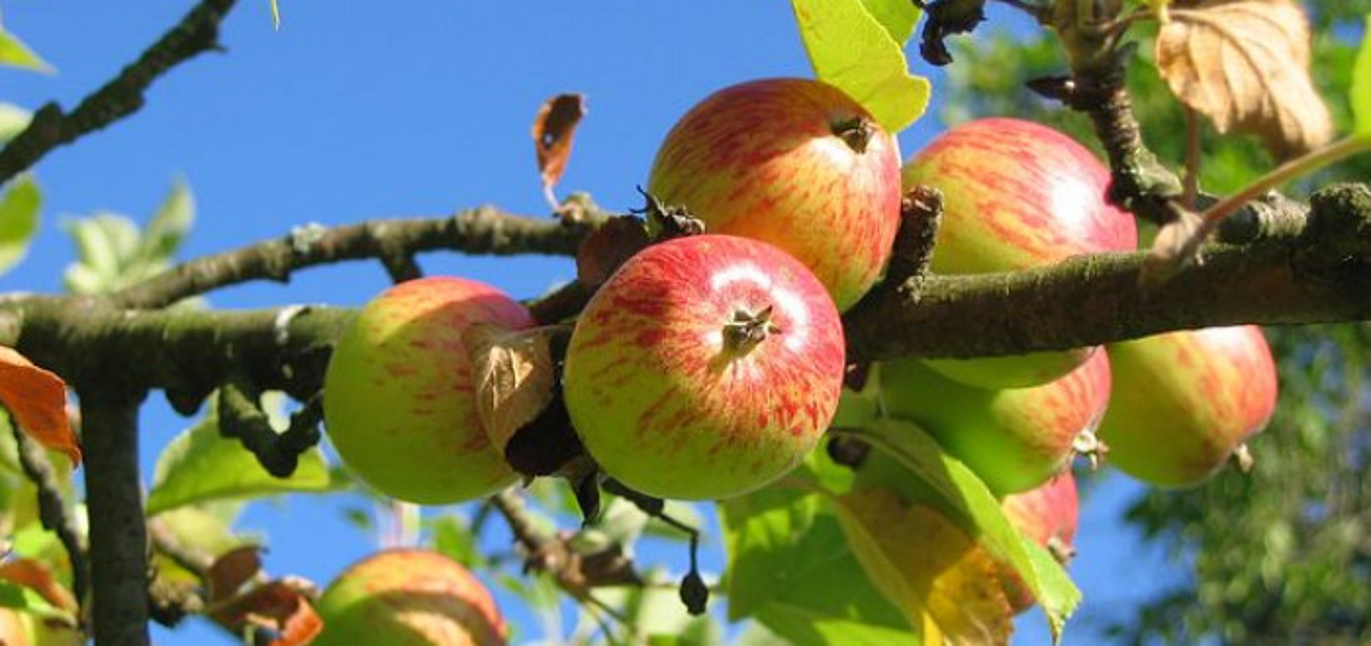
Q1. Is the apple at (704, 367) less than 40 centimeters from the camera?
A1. no

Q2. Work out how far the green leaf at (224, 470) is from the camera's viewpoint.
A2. The camera is 95.3 centimeters from the green leaf at (224, 470).

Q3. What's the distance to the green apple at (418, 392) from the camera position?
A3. 70.7 centimeters from the camera.

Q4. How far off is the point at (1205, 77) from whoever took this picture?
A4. Maybe 56.7 centimeters.

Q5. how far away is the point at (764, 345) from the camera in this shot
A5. 63.6 centimeters.

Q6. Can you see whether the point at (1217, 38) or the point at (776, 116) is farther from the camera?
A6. The point at (776, 116) is further.

